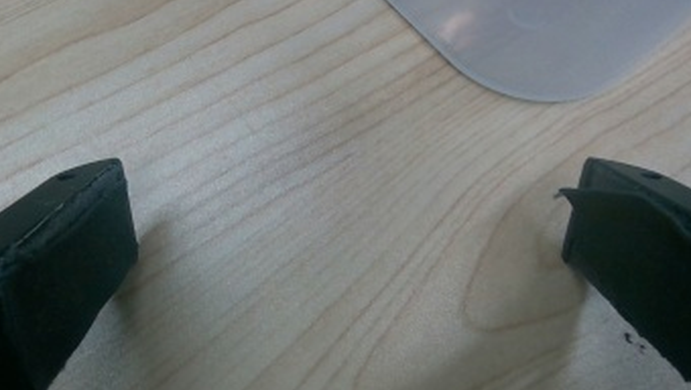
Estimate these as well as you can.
Q1. I'd like the distance from the camera to the box at (x=545, y=13). No need to be exact. Don't use digits.
A1. thirteen centimetres

Q2. What's the 3D distance the spot at pixel (x=112, y=258) to the box at (x=545, y=13)? No need to be exact. Don't use digits.
A2. thirteen centimetres

Q3. Distance of the spot at pixel (x=224, y=234) from the lens? No need to be exact. Don't use digits.
A3. ten centimetres

Q4. Please report the distance between the lens and the spot at pixel (x=169, y=110). No need to be exact. Don't use digits.
A4. eleven centimetres

